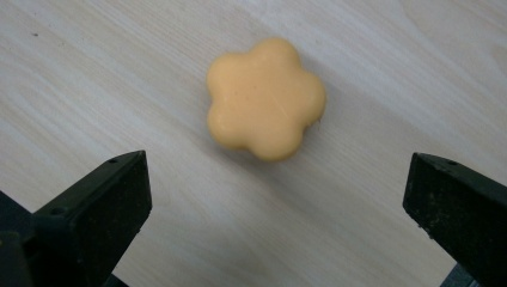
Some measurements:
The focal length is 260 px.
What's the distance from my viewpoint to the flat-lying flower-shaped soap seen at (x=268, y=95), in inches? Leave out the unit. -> 5.0
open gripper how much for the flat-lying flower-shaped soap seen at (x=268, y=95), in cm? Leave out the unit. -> 5.5
